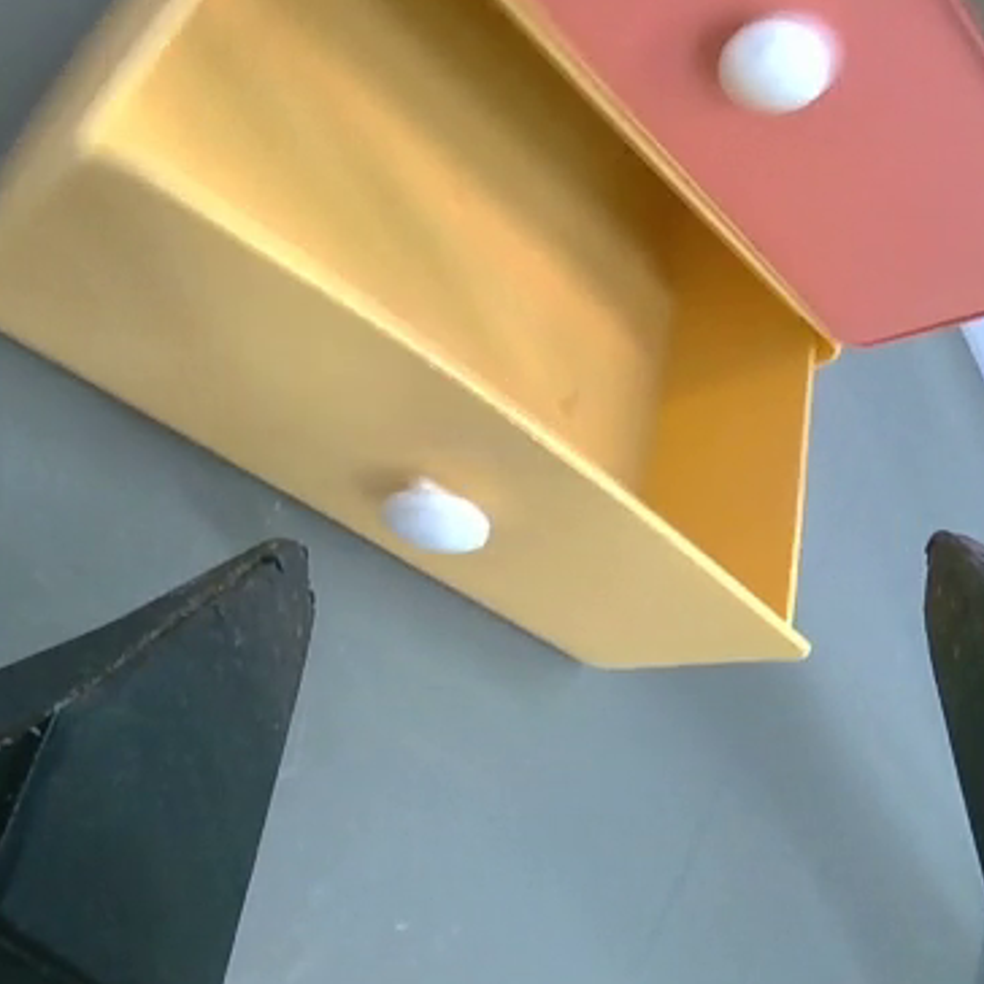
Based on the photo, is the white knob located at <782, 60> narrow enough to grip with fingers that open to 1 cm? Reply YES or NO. NO.
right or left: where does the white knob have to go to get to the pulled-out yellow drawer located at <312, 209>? Left.
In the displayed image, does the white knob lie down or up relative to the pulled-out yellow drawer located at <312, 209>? Up.
